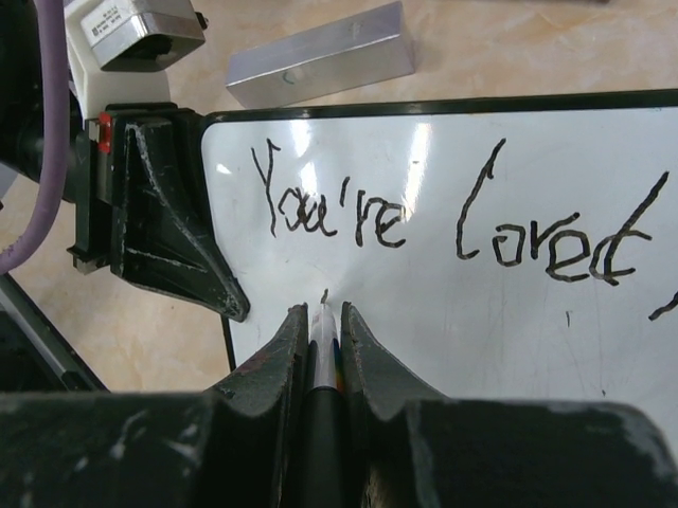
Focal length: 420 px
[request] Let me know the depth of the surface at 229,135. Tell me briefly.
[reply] In camera coordinates, the surface at 229,135 has a depth of 0.213 metres.
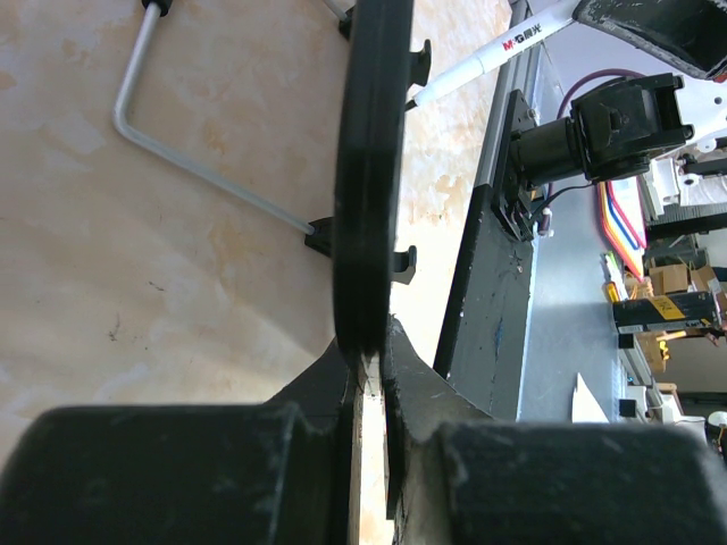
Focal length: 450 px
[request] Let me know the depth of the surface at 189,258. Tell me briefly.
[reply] In camera coordinates, the surface at 189,258 has a depth of 0.181 metres.
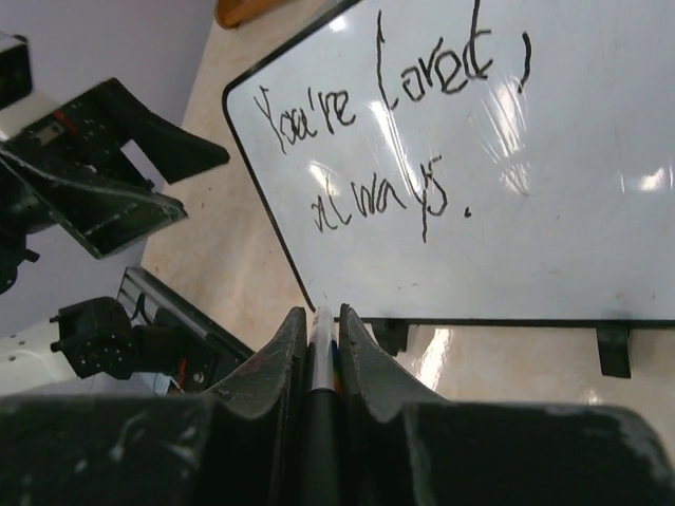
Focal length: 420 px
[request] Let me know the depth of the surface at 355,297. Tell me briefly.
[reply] In camera coordinates, the surface at 355,297 has a depth of 0.331 metres.
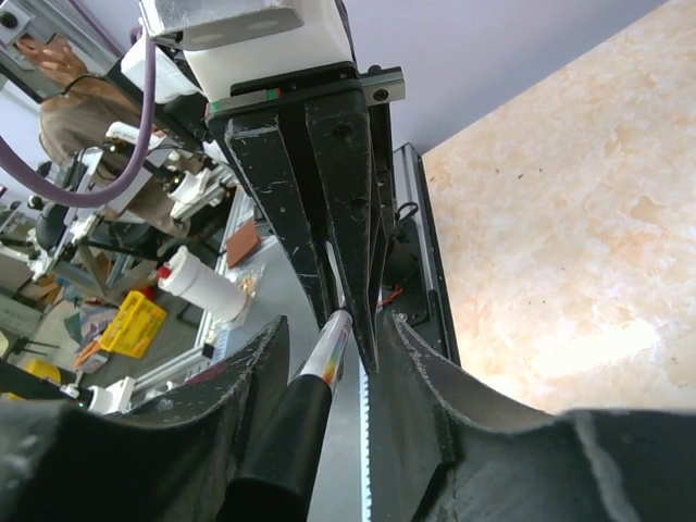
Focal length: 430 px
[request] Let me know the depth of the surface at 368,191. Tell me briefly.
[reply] In camera coordinates, the surface at 368,191 has a depth of 0.174 metres.
